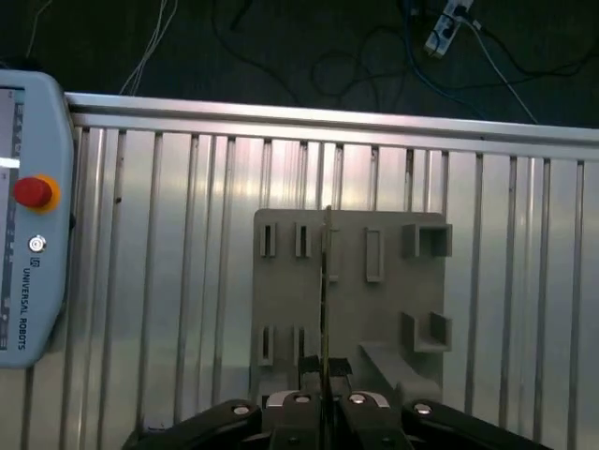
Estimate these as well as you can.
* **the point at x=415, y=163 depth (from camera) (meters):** 0.41
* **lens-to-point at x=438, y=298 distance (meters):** 0.40
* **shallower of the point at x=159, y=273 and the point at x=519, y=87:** point at x=159, y=273
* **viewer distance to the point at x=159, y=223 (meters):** 0.40
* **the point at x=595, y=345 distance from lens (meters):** 0.41
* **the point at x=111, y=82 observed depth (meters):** 1.22
